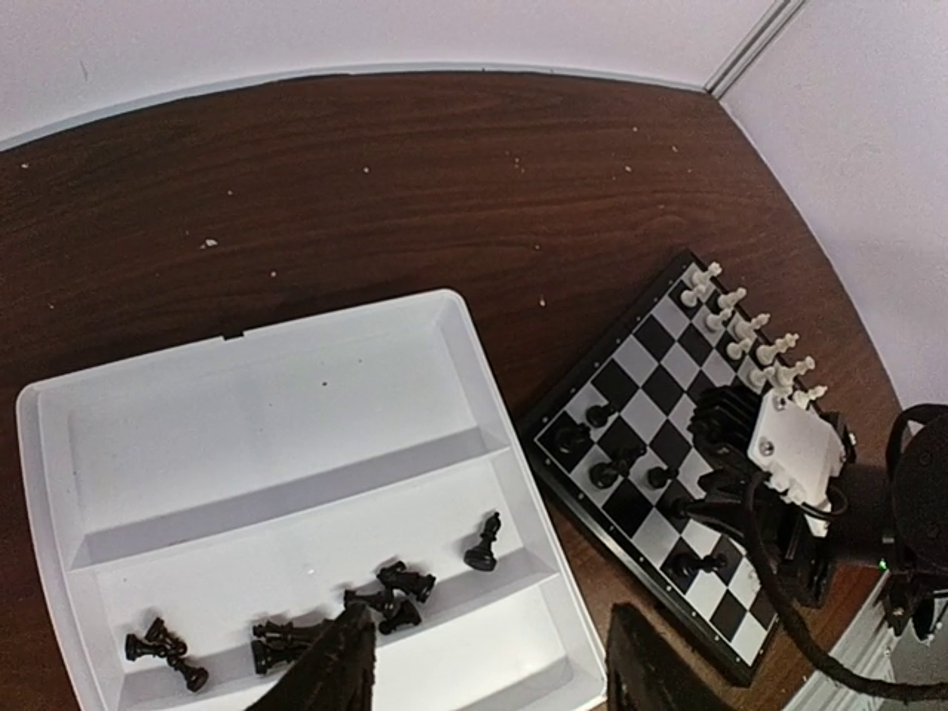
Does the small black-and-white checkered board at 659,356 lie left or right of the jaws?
Right!
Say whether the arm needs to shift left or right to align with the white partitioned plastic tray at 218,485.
Looks like left.
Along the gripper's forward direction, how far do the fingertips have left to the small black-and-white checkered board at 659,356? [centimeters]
Roughly 29.0 centimeters.
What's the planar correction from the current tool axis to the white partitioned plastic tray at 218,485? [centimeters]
The in-plane displacement from the gripper axis to the white partitioned plastic tray at 218,485 amounts to 15.7 centimeters to the left and 7.8 centimeters down.
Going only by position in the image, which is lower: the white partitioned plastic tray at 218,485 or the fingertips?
In the image, the fingertips appear lower than the white partitioned plastic tray at 218,485.
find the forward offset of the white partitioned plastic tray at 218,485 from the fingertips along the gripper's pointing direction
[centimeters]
Looks like 13.9 centimeters.
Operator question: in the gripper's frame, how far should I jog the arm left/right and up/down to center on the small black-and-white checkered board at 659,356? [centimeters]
The gripper should go 13.3 centimeters to the right and 6.0 centimeters down.
